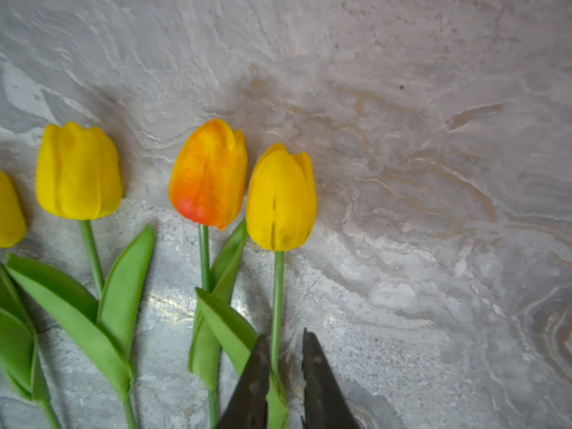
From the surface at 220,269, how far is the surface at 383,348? Roughly 0.105 metres
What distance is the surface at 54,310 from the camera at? Roughly 0.135 metres
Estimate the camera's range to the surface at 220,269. Roughly 0.137 metres
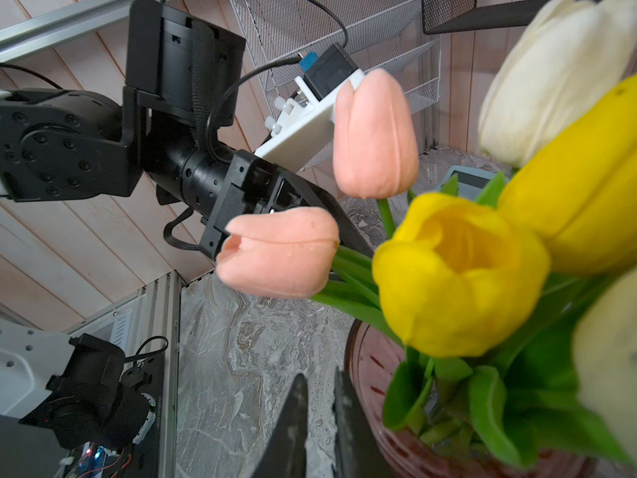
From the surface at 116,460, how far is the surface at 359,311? Roughly 0.423 metres
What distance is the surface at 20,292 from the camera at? Roughly 0.538 metres
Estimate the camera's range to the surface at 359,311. Roughly 0.123 metres
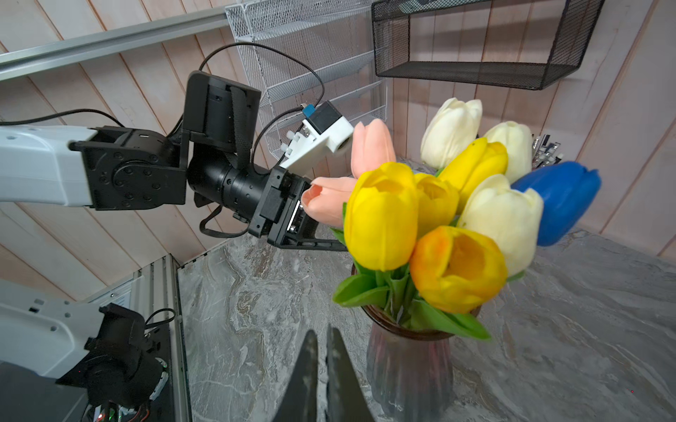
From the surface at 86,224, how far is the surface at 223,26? Roughly 0.495 metres
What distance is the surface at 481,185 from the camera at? Roughly 0.112 metres
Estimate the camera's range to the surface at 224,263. Roughly 0.569 metres
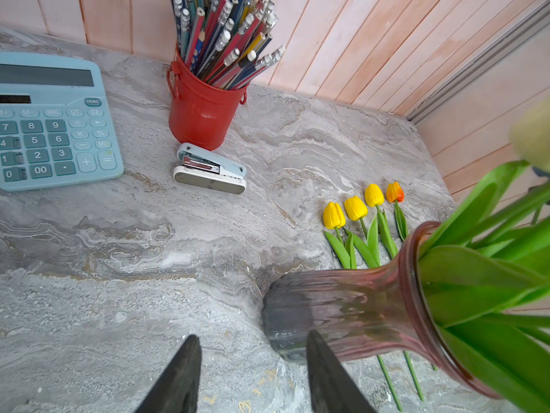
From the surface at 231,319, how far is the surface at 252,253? Roughly 0.085 metres
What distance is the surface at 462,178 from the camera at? Roughly 0.731 metres
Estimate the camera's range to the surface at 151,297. Roughly 0.246 metres
